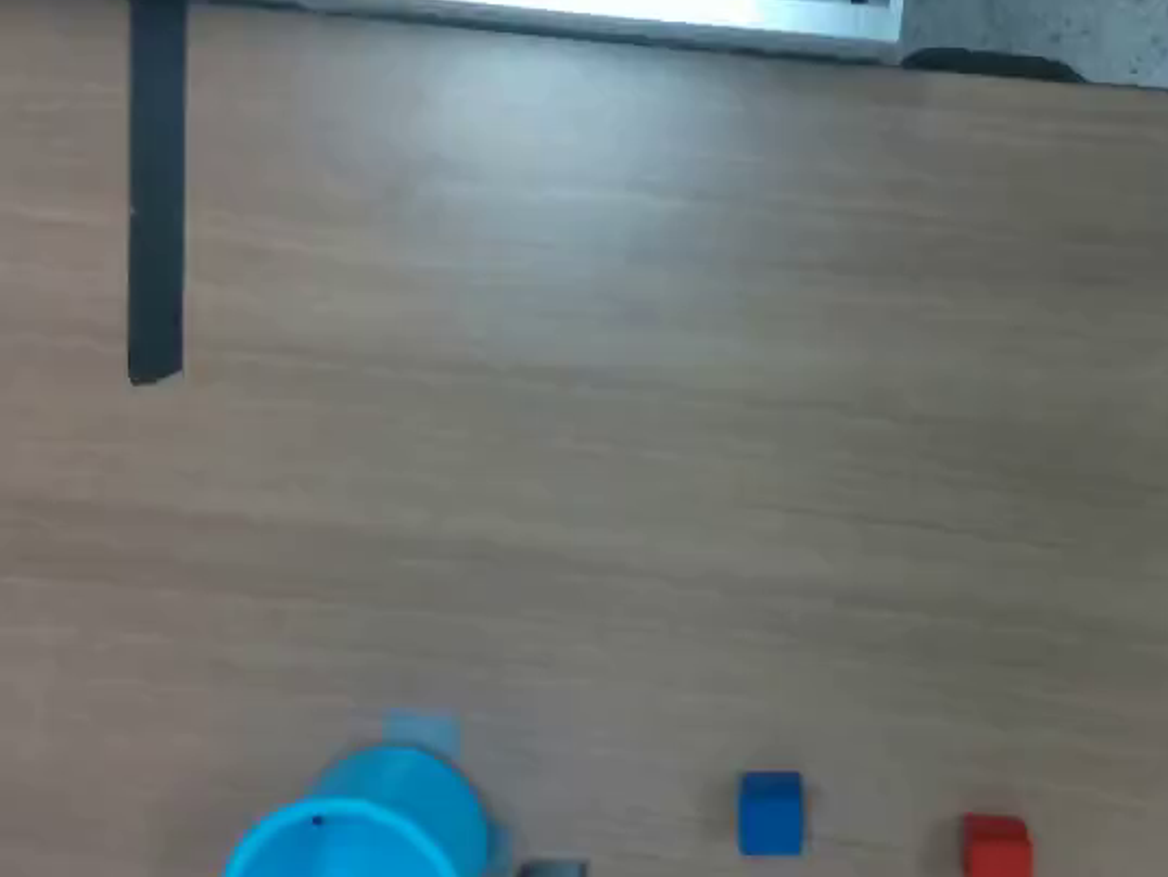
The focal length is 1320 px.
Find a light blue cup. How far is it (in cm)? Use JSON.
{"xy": [374, 862], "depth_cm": 58.9}
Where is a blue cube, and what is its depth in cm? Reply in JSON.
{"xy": [769, 797], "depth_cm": 55.7}
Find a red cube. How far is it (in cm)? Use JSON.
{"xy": [995, 841], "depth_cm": 55.3}
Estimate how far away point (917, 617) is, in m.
0.560
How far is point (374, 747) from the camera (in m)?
0.585
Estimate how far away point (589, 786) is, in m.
0.584
